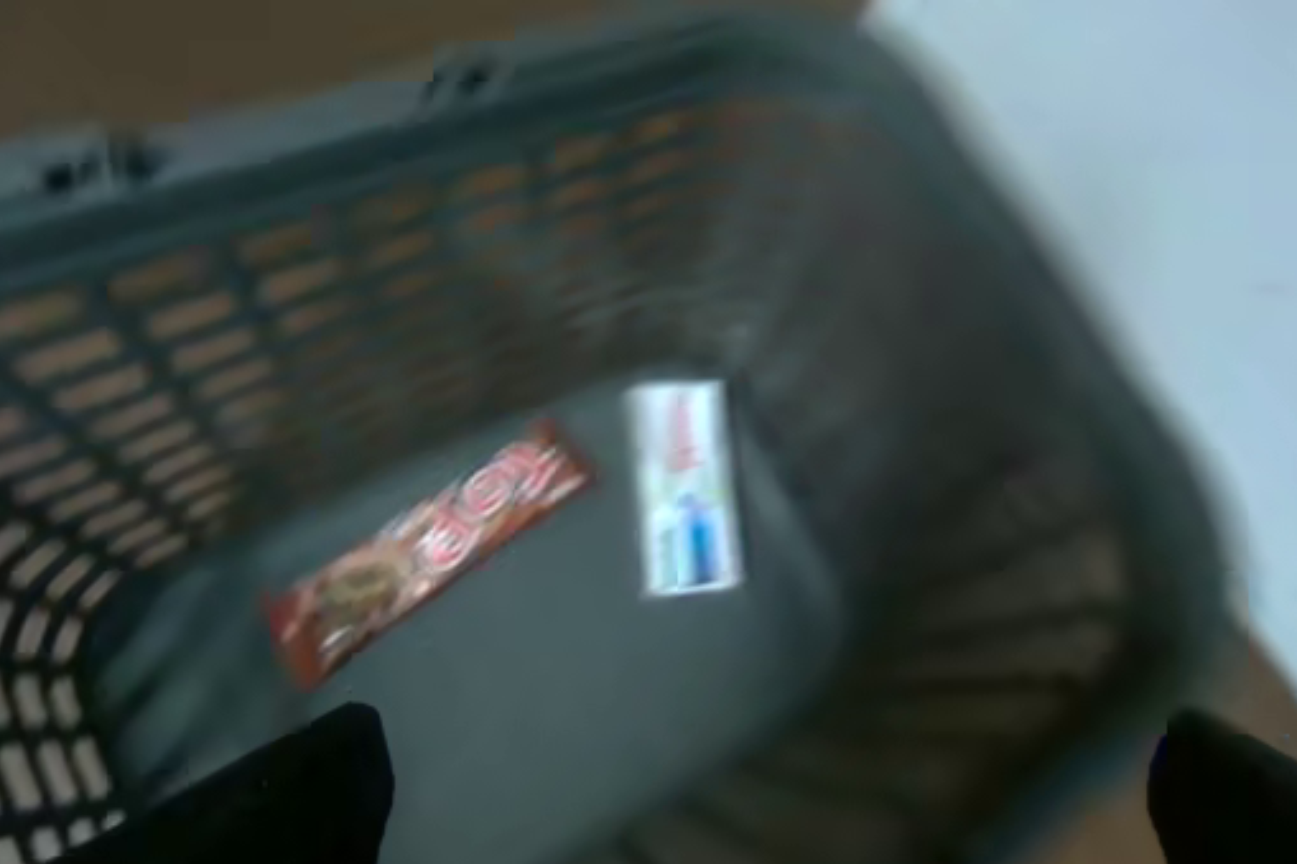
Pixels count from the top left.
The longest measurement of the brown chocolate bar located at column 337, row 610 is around 176 millimetres.
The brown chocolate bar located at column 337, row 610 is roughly 43 millimetres across.
